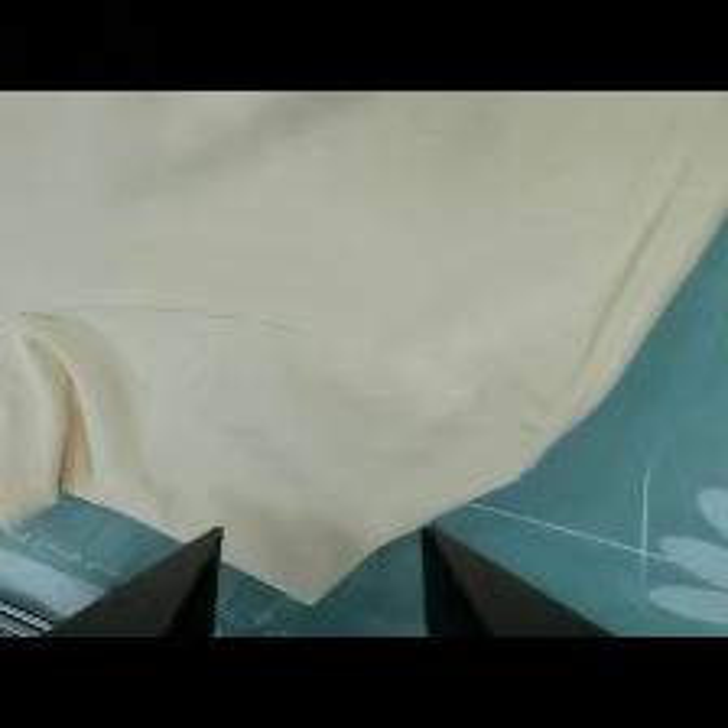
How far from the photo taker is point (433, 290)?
8.07 inches

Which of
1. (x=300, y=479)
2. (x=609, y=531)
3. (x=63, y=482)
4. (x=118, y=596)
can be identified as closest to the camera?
(x=118, y=596)

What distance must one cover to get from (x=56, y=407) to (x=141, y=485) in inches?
1.92

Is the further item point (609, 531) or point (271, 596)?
point (271, 596)

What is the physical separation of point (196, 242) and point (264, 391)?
5.6 cm

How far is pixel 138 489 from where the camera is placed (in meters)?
0.33

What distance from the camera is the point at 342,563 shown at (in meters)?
0.29

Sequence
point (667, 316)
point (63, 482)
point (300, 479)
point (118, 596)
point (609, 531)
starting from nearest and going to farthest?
point (118, 596) < point (667, 316) < point (609, 531) < point (300, 479) < point (63, 482)

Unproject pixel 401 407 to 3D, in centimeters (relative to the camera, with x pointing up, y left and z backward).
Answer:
(-0.1, -2.7, -23.5)

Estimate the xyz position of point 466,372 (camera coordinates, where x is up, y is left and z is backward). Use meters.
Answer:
(0.010, -0.043, -0.216)

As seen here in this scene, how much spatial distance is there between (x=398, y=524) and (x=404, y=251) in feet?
0.35

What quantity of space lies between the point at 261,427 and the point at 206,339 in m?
0.04

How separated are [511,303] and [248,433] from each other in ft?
0.38

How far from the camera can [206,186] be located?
0.22 m

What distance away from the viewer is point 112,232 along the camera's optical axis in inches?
9.72

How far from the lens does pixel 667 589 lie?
0.23 m

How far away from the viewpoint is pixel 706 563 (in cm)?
21.4

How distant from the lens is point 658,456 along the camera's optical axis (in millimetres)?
202

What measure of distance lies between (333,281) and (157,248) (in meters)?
0.06

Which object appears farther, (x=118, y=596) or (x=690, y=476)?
(x=690, y=476)

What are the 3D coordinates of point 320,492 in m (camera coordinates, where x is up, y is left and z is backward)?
(-0.032, -0.001, -0.276)

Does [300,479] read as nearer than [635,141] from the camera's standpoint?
No

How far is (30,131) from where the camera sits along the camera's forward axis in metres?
0.24
